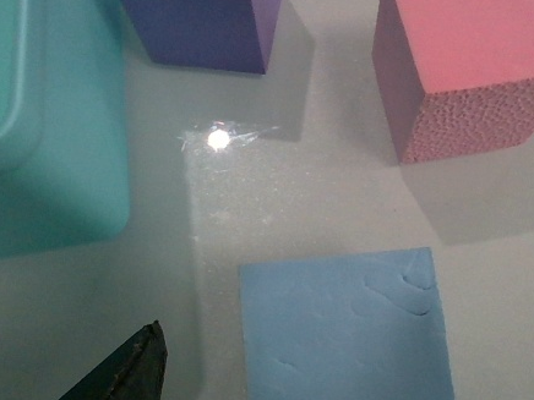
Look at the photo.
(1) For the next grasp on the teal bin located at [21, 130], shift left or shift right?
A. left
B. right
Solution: A.
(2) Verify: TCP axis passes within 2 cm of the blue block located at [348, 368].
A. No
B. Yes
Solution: A.
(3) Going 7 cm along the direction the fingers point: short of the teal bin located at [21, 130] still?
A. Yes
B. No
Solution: B.
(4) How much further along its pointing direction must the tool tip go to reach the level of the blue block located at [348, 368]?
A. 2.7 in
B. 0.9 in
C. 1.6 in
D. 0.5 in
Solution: B.
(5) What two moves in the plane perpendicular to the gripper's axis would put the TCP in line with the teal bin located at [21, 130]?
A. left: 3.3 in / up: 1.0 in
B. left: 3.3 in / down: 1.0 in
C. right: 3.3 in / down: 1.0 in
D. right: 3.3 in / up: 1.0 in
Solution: A.
